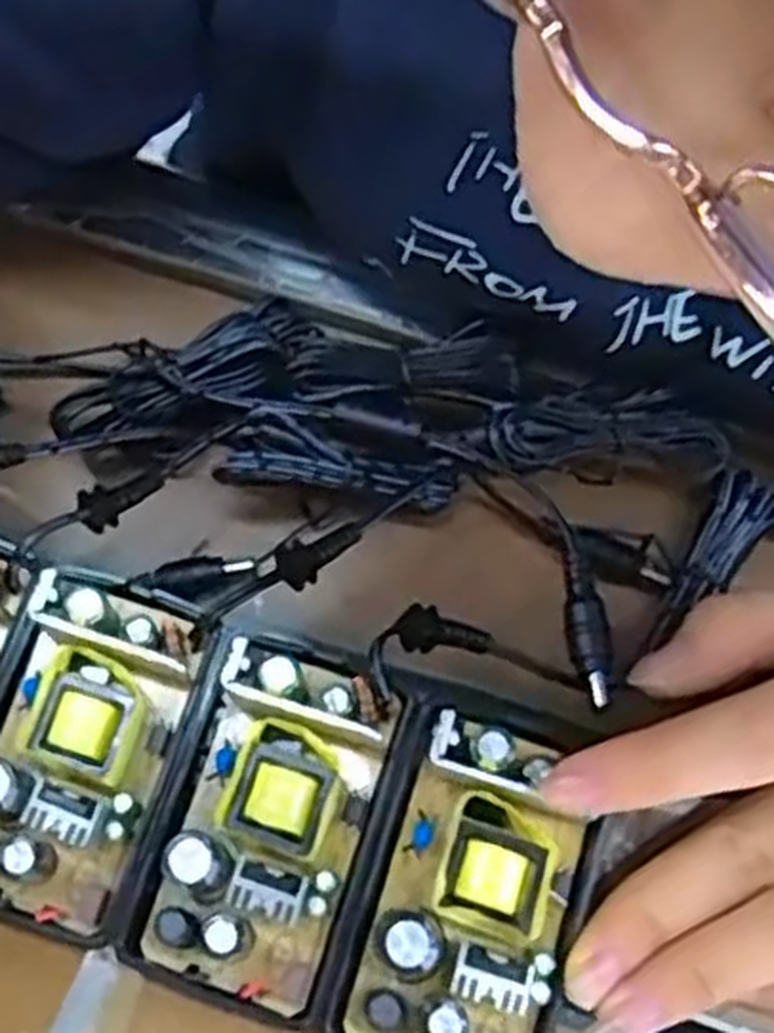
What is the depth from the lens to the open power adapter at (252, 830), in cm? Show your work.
Opposite edges: (329, 649), (217, 1003)
Physical size parallel to the image plane: about 8.6 cm
Size in pixels = sqrt((329 - 217)^2 + (1003 - 649)^2) = 371 px
Focal length: about 1130 px
Distance = focal length * physical size / size in pixels = 1130 * 8.6 / 371 = 26.2 cm
